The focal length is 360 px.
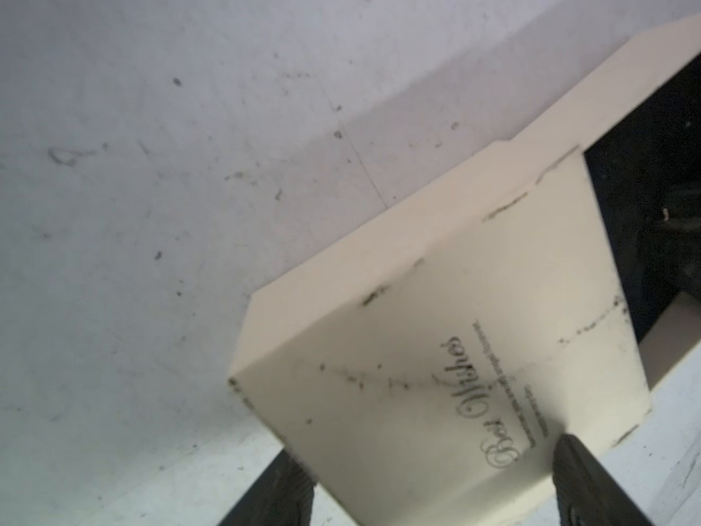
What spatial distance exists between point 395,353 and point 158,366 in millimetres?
63

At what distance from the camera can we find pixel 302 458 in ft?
0.243

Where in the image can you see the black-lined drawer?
(661, 135)

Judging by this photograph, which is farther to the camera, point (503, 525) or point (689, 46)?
point (503, 525)

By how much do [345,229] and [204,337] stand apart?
4.3 cm

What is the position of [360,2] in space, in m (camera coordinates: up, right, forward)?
(0.055, 0.003, 0.079)

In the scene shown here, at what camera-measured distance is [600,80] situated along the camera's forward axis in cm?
8.5

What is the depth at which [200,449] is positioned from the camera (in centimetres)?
11.0

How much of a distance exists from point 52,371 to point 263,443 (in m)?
0.052

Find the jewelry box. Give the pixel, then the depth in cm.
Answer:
(451, 313), 6.9 cm

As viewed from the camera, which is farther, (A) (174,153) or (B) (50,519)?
(B) (50,519)

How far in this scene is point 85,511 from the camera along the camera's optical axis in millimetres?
110

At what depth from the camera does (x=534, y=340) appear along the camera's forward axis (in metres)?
0.074

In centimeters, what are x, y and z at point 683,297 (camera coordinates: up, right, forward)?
(-1.1, 11.1, 10.2)

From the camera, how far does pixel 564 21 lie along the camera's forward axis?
0.085 meters

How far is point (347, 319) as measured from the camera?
0.067 metres

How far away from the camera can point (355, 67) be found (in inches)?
3.28

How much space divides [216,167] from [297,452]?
5.9 centimetres

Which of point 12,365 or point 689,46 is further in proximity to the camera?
point 12,365
